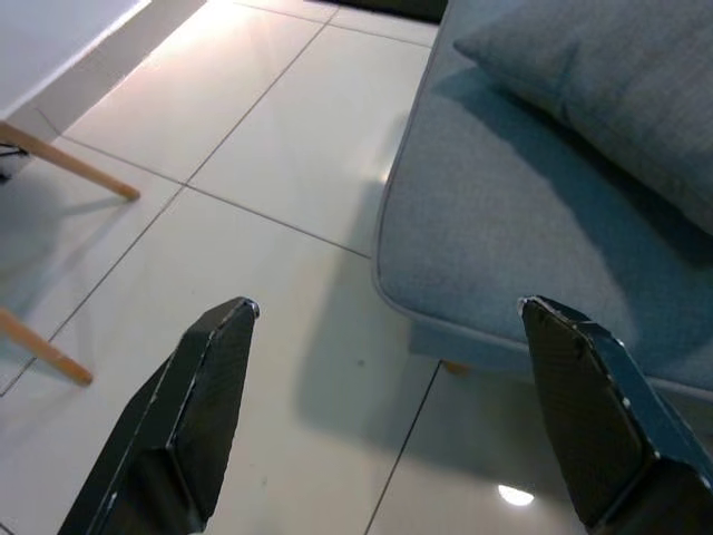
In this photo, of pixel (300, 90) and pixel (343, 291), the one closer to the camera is pixel (343, 291).
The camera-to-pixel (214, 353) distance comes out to 83 mm.
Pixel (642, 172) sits 281 mm from the camera.
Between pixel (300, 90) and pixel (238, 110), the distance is 144 mm.
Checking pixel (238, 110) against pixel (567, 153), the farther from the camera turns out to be pixel (238, 110).
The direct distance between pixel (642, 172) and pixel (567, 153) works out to 78 mm.
